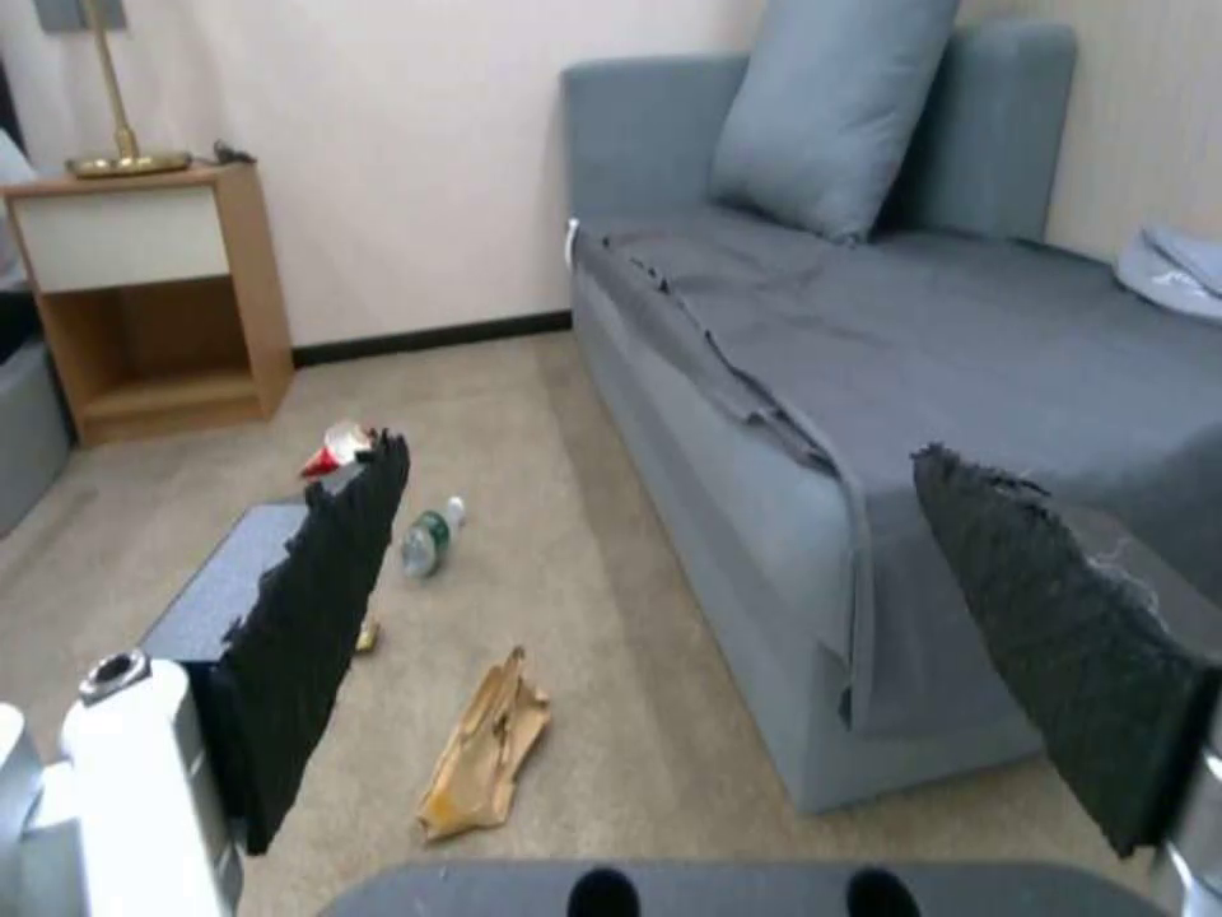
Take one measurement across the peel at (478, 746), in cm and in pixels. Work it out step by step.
Real size ≈ 8.4 cm
Opposite edges: (452, 735), (523, 766)
Size in pixels = √((523 − 452)² + (766 − 735)²) = 77 px
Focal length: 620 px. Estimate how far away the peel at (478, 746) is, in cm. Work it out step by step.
Depth = focal length × real size / size in pixels = 620 × 8.4 / 77 = 67.6 cm
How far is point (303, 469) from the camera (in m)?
1.311
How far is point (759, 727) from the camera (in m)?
0.738
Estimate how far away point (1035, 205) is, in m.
1.147
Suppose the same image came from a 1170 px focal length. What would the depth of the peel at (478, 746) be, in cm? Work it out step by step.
Depth = focal length × real size / size in pixels = 1170 × 8.4 / 77 = 127.6 cm
